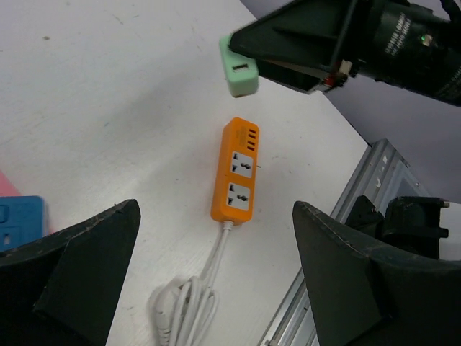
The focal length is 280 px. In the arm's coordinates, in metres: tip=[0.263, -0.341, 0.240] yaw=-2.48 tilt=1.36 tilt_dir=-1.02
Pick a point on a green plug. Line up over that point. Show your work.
Green plug: pixel (240, 68)
Spot straight below the gripper: (133, 262)
Gap right in the picture ≈ 0.025 m
Gap up in the picture ≈ 0.123 m
Picture right, in the arm's axes = (cos(yaw), sin(yaw)) = (cos(-2.48), sin(-2.48)) = (-0.789, -0.614)
Picture up, in the arm's axes = (-sin(yaw), cos(yaw)) = (0.614, -0.789)
Move = gap right × picture right + gap up × picture up = 0.025 × (-0.789, -0.614) + 0.123 × (0.614, -0.789) = (0.056, -0.112) m
New position = tip + move = (0.263, -0.341) + (0.056, -0.112) = (0.319, -0.453) m
Distance to move = √(0.056² + (-0.112)²) = 0.125 m
Lined up before moving (within 0.02 m)? 0.125 ≥ 0.02, so no
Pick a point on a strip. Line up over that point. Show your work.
Strip: pixel (235, 180)
Spot straight below the gripper: (133, 262)
Gap right in the picture ≈ 0.115 m
Gap up in the picture ≈ 0.114 m
Picture right, in the arm's axes = (cos(yaw), sin(yaw)) = (cos(-2.48), sin(-2.48)) = (-0.789, -0.614)
Picture up, in the arm's axes = (-sin(yaw), cos(yaw)) = (0.614, -0.789)
Move = gap right × picture right + gap up × picture up = 0.115 × (-0.789, -0.614) + 0.114 × (0.614, -0.789) = (-0.021, -0.161) m
New position = tip + move = (0.263, -0.341) + (-0.021, -0.161) = (0.242, -0.502) m
Distance to move = √((-0.021)² + (-0.161)²) = 0.162 m
Lined up before moving (within 0.02 m)? 0.162 ≥ 0.02, so no
